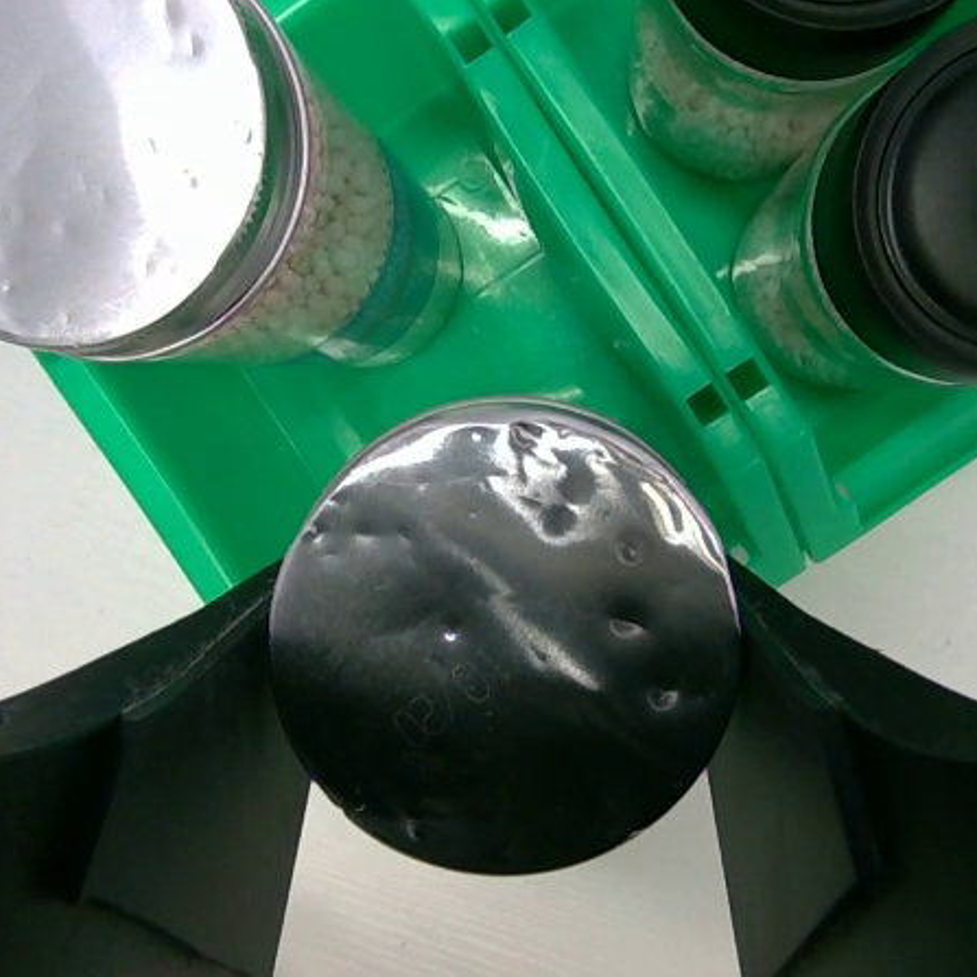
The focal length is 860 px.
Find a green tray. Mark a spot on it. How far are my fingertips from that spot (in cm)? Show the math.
Where the fingertips would meet: pixel (514, 563), depth ≈ 14.9 cm
Green tray: pixel (228, 451), depth ≈ 21.7 cm
Forward = object depth - fingertip depth = 21.7 - 14.9 = 6.8 cm
Right of the fingertips ≈ -7.5 cm
Down from the fingertips ≈ -2.1 cm
Total distance = √(forward² + right² + down²) = √(6.8² + (-7.5)² + (-2.1)²) = 10.3 cm
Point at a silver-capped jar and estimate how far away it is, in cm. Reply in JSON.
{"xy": [110, 169], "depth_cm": 10.6}
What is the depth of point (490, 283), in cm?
25.2
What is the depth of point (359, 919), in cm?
27.3
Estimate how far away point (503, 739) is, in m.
0.104
